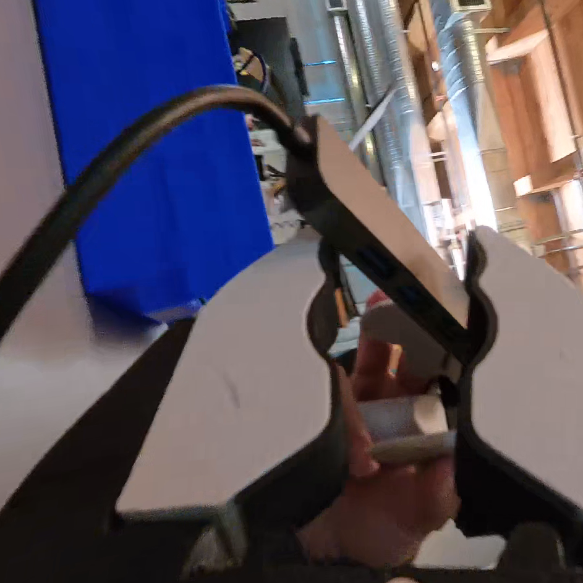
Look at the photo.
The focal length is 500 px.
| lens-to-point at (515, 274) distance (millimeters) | 96 |
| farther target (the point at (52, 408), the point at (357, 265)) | point at (52, 408) |
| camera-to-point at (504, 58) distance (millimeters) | 4151 |
